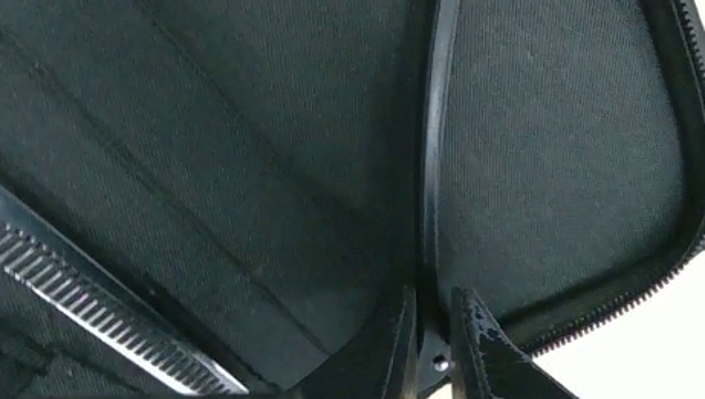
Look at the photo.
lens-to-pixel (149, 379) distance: 14 cm
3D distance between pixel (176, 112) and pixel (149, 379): 6 cm
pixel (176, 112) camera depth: 13 cm
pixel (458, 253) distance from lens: 16 cm
